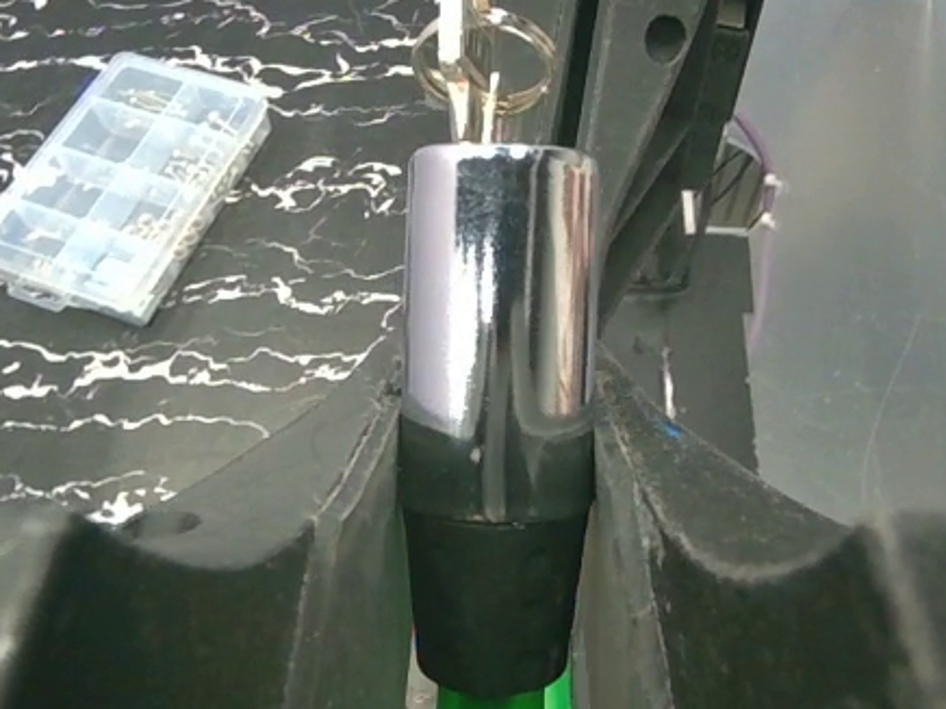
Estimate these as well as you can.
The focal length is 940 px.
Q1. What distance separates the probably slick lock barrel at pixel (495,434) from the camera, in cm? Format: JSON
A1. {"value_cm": 10.2}

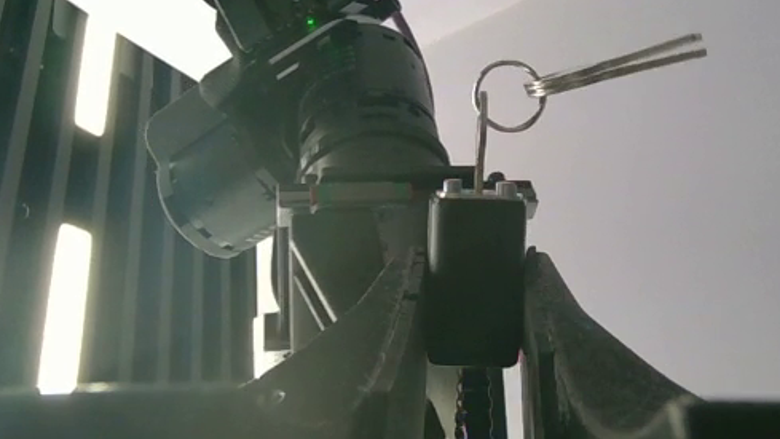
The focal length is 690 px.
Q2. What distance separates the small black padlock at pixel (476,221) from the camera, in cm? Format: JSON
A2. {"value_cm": 12.7}

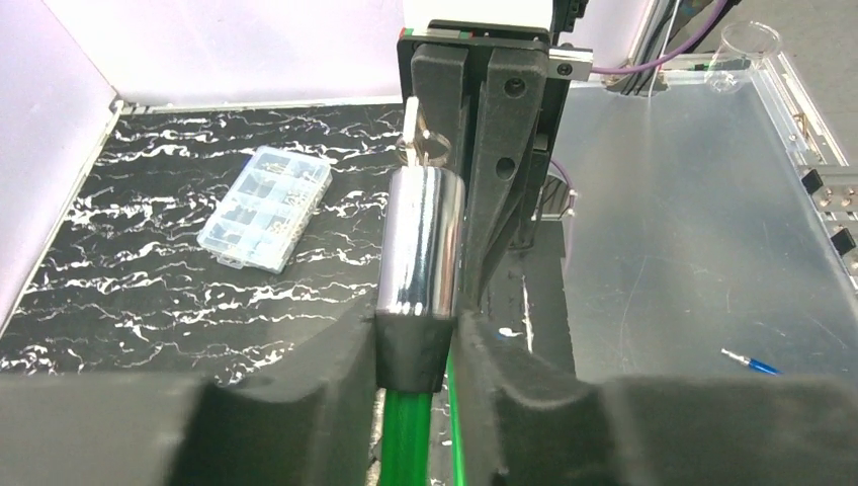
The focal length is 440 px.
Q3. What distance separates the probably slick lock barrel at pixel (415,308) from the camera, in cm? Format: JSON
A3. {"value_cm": 10.6}

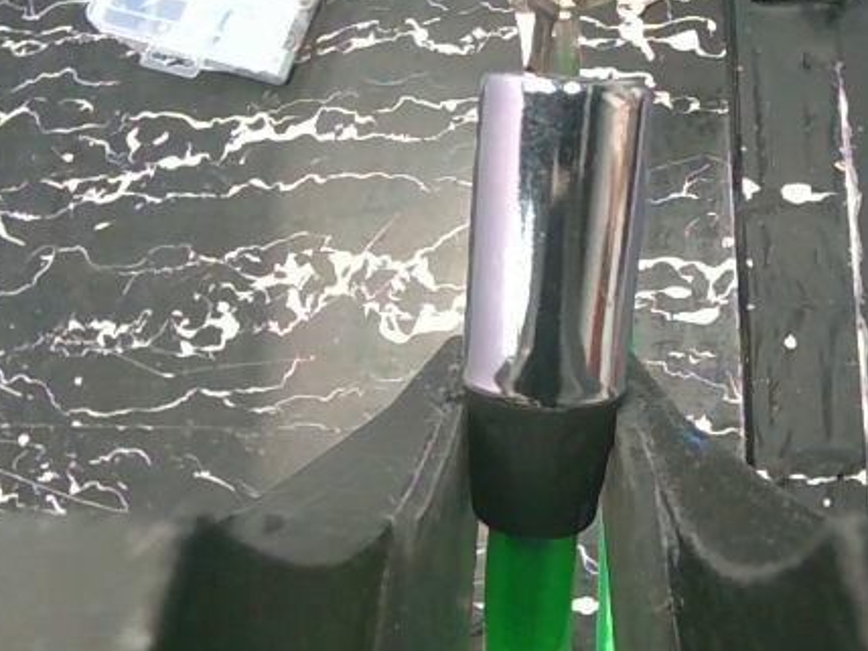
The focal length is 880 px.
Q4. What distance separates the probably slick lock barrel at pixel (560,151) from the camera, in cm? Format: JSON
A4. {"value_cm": 10.2}

